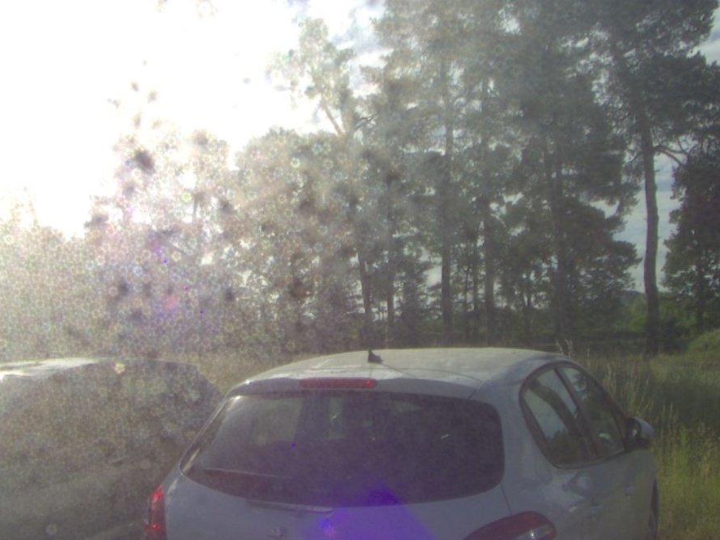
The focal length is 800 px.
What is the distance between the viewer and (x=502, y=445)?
106 inches

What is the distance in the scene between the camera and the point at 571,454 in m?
3.19

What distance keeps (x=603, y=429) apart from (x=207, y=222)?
5405 cm

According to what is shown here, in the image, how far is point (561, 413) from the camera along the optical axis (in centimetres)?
331

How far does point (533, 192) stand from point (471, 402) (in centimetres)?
4644

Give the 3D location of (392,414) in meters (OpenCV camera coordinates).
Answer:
(0.11, 0.51, 2.92)

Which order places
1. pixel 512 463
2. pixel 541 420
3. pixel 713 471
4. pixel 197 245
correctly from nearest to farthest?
pixel 512 463 → pixel 541 420 → pixel 713 471 → pixel 197 245

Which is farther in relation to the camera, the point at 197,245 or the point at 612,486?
the point at 197,245

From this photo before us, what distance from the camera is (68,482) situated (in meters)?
4.28

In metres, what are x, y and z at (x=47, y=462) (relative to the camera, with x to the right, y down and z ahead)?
(-1.75, 1.03, 4.21)

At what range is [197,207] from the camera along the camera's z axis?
2230 inches

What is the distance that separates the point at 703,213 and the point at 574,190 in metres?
13.4

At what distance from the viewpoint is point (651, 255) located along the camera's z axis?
4408cm

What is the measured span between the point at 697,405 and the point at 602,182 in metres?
33.6

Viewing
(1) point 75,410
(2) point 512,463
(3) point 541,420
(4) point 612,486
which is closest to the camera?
(2) point 512,463

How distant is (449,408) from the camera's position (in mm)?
2781

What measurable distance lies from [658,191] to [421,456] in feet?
145

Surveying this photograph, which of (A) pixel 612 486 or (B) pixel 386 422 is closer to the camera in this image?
(B) pixel 386 422

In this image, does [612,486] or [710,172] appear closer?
[612,486]

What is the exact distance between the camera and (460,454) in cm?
263

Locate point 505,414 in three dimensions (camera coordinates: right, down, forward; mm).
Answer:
(487, 479, 2814)

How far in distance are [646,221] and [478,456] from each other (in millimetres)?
44210

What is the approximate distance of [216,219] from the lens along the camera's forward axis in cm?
5461
